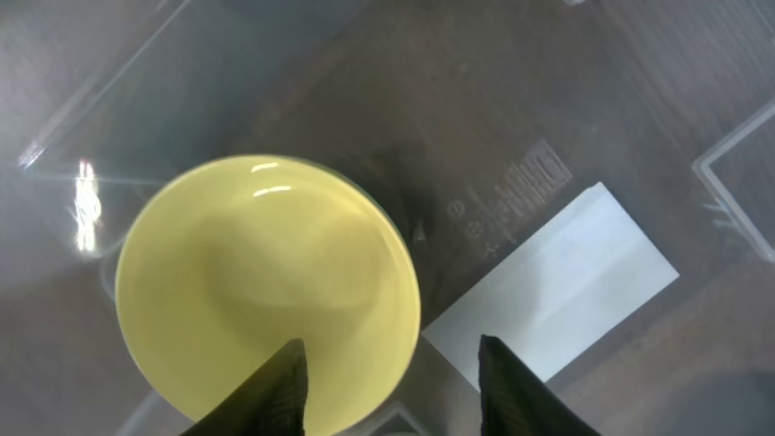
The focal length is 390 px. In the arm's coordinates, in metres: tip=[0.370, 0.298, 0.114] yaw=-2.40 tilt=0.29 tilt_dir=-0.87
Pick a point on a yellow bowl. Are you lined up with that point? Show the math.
Yellow bowl: pixel (264, 260)
Where the gripper would land: (382, 260)
Offset right in the image ≈ -0.059 m
Offset up in the image ≈ -0.003 m
Image right, in the arm's axes = (cos(yaw), sin(yaw)) = (cos(-2.40), sin(-2.40)) = (-0.737, -0.675)
Image up, in the arm's axes = (-sin(yaw), cos(yaw)) = (0.675, -0.737)
Move = offset right × image right + offset up × image up = -0.059 × (-0.737, -0.675) + (-0.003) × (0.675, -0.737) = (0.041, 0.042) m
Goal = tip + move = (0.370, 0.298) + (0.041, 0.042) = (0.411, 0.340) m
Distance to move = √(0.041² + 0.042²) = 0.059 m
Lined up (within 0.02 m)? 0.059 ≥ 0.02, so no
